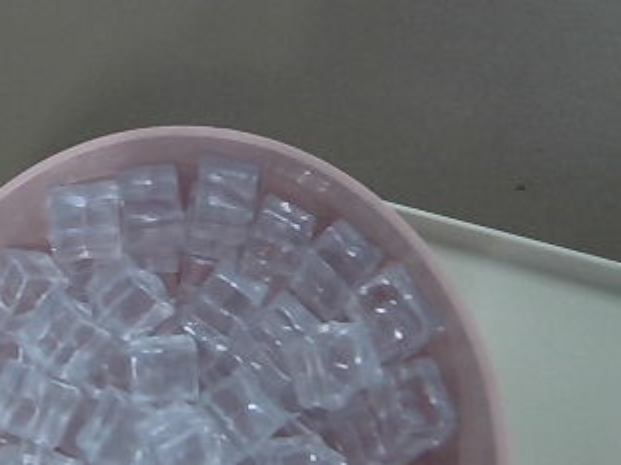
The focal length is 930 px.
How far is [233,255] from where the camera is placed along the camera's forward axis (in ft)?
1.076

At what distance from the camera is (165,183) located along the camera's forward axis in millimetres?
312

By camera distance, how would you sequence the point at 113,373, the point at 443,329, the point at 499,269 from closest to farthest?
the point at 443,329
the point at 113,373
the point at 499,269

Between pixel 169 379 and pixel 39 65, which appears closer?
pixel 169 379

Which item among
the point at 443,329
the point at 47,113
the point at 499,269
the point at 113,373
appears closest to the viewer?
the point at 443,329

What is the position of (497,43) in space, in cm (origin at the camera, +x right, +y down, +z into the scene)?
(7.6, -7.7, 38.6)

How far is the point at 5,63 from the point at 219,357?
0.626 ft

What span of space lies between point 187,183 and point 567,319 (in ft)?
0.505

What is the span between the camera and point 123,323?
1.069 feet

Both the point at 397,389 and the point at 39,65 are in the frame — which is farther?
the point at 39,65

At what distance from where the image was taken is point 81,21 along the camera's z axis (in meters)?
0.416

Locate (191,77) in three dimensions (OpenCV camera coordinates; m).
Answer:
(-0.052, -0.069, 0.404)

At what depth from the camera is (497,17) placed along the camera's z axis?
38.7 cm

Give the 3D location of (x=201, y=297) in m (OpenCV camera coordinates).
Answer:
(-0.039, 0.023, 0.329)

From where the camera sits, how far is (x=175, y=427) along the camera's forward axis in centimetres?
31.2

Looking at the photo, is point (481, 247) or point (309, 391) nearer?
point (309, 391)

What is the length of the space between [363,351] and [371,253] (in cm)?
3.2

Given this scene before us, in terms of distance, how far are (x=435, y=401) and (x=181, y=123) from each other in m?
0.166

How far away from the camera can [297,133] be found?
393 mm

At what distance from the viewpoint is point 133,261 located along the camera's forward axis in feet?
1.070

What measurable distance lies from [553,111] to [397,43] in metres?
0.068

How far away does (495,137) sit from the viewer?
38.0cm

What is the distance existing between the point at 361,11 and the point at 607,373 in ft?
0.566
